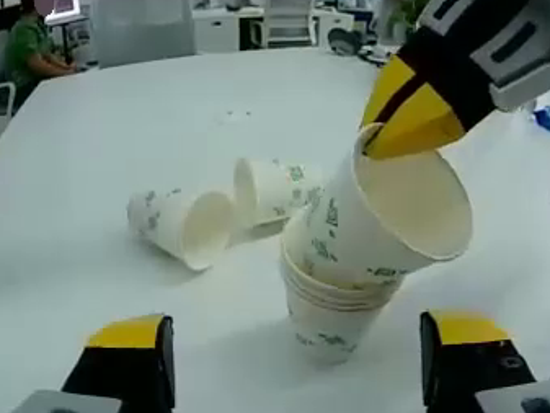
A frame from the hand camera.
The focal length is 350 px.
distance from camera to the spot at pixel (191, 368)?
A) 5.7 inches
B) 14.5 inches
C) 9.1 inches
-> C) 9.1 inches
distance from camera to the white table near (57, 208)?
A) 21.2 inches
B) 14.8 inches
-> B) 14.8 inches
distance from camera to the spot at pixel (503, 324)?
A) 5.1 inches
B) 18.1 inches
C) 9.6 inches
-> C) 9.6 inches
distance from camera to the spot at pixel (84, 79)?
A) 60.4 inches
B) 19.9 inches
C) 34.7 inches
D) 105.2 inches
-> C) 34.7 inches
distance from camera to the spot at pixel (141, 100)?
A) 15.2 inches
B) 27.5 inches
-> B) 27.5 inches
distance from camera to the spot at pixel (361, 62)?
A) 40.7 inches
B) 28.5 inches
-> A) 40.7 inches
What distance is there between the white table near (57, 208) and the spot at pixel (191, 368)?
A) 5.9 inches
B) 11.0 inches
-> B) 11.0 inches
